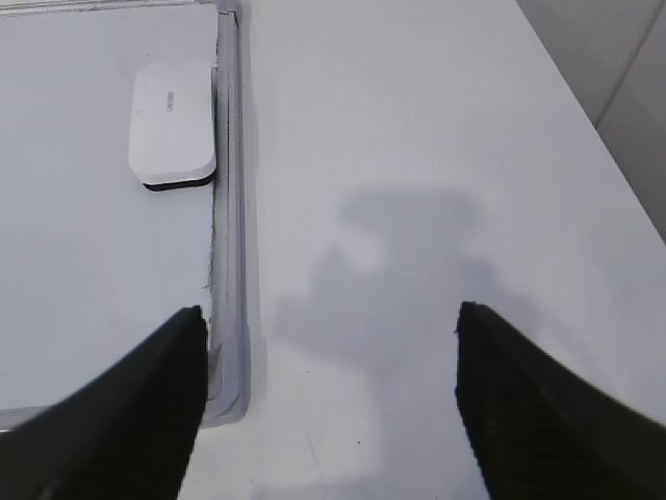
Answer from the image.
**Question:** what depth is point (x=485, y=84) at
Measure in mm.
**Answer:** Roughly 468 millimeters

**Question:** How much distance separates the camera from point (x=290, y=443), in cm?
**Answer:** Roughly 28.4 centimeters

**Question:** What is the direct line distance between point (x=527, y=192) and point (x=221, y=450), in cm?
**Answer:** Roughly 28.0 centimeters

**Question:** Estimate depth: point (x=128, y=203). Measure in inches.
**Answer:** Roughly 14.9 inches

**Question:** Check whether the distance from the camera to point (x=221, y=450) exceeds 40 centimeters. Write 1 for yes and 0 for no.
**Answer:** 0

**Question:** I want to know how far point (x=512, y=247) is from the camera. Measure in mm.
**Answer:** Roughly 362 millimeters

